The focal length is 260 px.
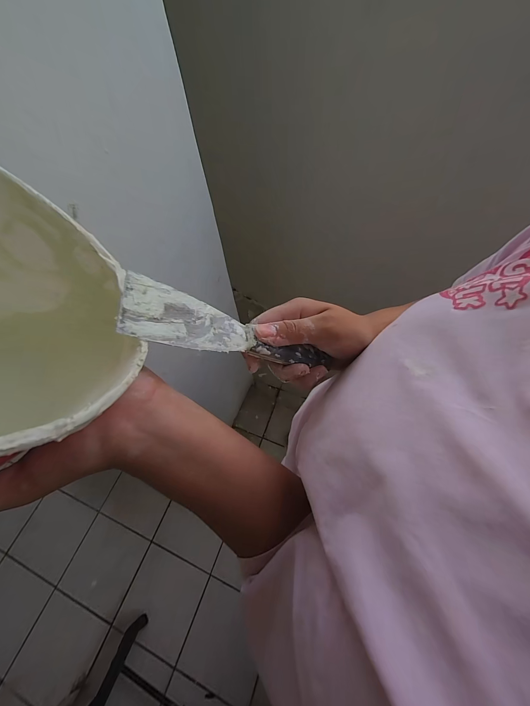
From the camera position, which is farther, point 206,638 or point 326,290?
point 326,290

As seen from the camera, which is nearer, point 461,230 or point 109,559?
point 461,230

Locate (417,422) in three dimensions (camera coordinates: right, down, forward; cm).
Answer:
(9.0, 4.0, 15.9)

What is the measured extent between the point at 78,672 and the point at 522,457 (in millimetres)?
1810

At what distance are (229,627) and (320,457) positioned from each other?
1.471 meters

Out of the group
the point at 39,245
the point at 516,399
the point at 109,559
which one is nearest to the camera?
the point at 516,399

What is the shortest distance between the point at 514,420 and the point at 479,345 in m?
0.055

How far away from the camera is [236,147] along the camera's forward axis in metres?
0.557

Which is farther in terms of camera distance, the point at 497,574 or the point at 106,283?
the point at 106,283

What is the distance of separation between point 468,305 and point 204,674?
160.2 cm

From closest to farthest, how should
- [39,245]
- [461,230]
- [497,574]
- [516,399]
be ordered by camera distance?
1. [497,574]
2. [516,399]
3. [39,245]
4. [461,230]

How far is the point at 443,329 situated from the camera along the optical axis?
0.196m

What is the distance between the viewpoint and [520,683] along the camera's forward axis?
86 mm

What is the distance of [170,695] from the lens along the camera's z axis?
39.86 inches

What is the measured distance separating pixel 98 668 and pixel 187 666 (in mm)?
350

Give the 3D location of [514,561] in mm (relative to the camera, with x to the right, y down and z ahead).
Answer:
(93, 78, 102)

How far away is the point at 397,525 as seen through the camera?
0.136 m

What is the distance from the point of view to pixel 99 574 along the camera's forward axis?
117.6 cm

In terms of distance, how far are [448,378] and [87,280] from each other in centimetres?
24.6

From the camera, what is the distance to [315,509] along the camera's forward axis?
18.4cm

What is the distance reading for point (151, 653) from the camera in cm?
107.5

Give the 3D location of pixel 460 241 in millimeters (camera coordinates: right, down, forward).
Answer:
(519, -300, 701)

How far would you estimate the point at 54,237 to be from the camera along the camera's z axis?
0.520ft
